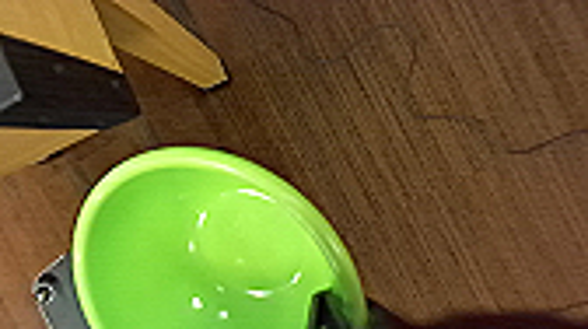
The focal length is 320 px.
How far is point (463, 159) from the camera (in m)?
0.90
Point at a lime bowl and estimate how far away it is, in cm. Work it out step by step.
Location: (211, 250)
Edge pixels: (75, 238), (341, 238)
Size in the image = 341 − 75 = 266 px
Actual size ≈ 13.3 cm
Depth = focal length × actual size / size in the image = 320 × 13.3 / 266 = 16.0 cm
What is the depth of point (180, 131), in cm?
101.8
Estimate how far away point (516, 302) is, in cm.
91.0
